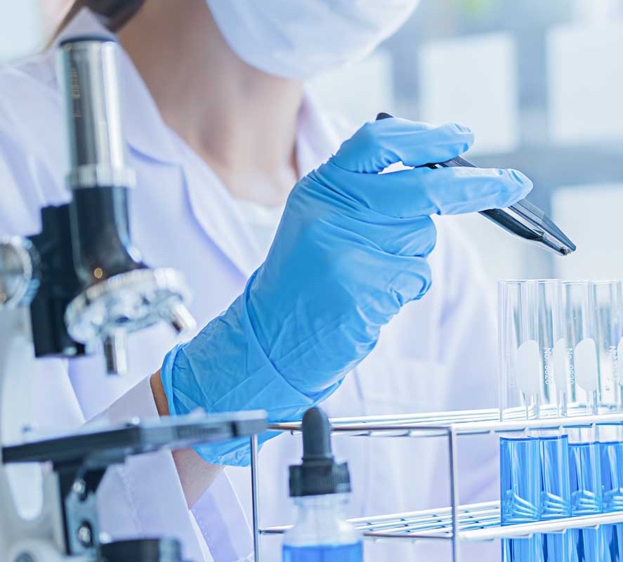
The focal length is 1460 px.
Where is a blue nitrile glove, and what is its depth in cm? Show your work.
Location: (332, 276)
Endpoints: (200, 453), (467, 130)
Size in pixels = √((467 − 200)² + (453 − 130)²) = 419 px
Actual size ≈ 20.2 cm
Depth = focal length × actual size ÷ size in pixels = 1460 × 20.2 ÷ 419 = 70.4 cm
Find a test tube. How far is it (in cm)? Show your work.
Location: (530, 348)
Endpoints: (529, 280), (532, 418)
Size in pixels = √((532 − 529)² + (418 − 280)²) = 138 px
Actual size ≈ 6.5 cm
Depth = focal length × actual size ÷ size in pixels = 1460 × 6.5 ÷ 138 = 68.8 cm
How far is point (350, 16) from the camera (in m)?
0.92
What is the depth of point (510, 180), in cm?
69.5
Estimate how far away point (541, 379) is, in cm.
68.5
